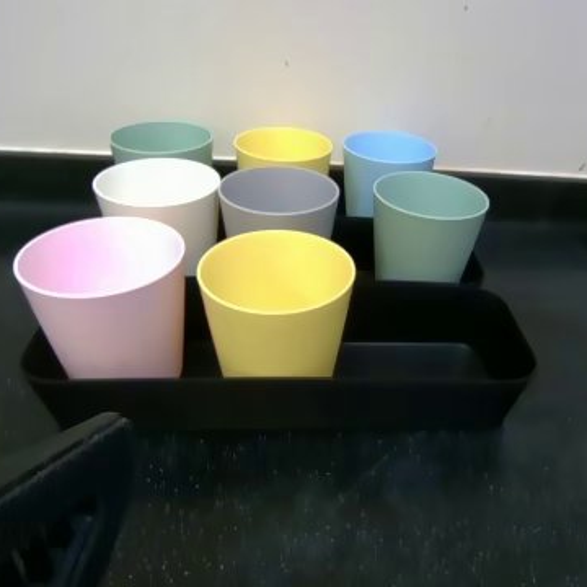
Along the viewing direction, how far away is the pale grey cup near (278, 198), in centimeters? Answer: The camera is 38.6 centimeters from the pale grey cup near (278, 198).
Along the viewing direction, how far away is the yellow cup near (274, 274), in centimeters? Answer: The camera is 30.7 centimeters from the yellow cup near (274, 274).
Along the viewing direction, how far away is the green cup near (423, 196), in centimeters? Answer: The camera is 40.4 centimeters from the green cup near (423, 196).
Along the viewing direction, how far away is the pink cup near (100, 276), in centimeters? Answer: The camera is 29.0 centimeters from the pink cup near (100, 276).
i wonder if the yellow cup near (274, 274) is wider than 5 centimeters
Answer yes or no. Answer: Yes.
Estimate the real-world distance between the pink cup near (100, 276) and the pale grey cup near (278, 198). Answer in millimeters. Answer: Estimated: 141 millimeters.
